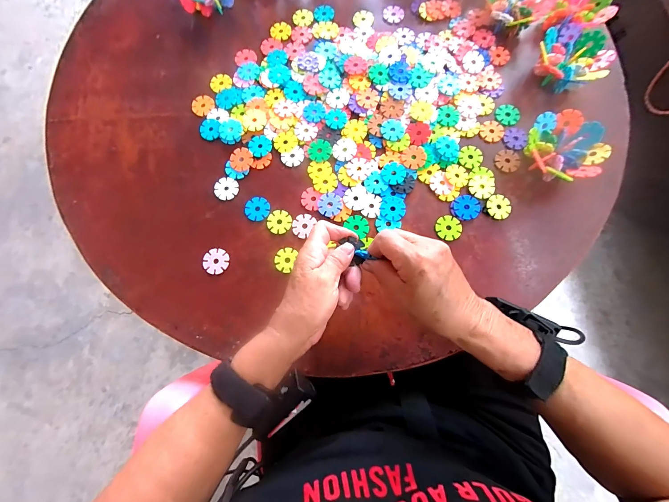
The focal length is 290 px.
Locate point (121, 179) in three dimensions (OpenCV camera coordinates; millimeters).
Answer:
(-286, -96, 388)

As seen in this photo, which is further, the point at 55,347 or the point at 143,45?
the point at 55,347

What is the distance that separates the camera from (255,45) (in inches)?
17.06

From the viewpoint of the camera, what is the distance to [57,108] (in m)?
0.41

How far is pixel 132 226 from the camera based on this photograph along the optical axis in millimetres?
372

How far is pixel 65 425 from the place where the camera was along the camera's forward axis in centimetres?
81.0

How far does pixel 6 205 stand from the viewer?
924 mm

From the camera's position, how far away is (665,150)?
74.4cm

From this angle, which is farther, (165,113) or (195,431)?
(165,113)

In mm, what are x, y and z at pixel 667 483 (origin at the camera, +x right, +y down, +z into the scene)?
(233, 162, 202)

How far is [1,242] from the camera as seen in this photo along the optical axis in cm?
92.2

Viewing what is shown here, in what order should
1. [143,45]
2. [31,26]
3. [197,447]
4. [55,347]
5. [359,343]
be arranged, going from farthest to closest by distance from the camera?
[31,26] → [55,347] → [143,45] → [359,343] → [197,447]

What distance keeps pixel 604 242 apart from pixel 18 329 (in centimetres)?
177.7

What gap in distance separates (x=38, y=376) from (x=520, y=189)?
1271 millimetres

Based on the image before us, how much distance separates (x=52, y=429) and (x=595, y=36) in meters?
1.44

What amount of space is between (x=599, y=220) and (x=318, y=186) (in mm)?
352

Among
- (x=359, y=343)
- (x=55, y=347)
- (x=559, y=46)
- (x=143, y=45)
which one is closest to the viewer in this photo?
(x=359, y=343)

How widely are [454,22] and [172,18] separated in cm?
42.8

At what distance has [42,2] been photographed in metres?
1.08

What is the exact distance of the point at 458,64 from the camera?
1.344ft

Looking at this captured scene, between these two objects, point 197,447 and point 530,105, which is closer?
point 197,447

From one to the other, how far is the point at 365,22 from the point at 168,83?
1.001 ft

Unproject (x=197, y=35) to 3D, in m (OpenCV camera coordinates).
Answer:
(-0.208, -0.328, 0.441)
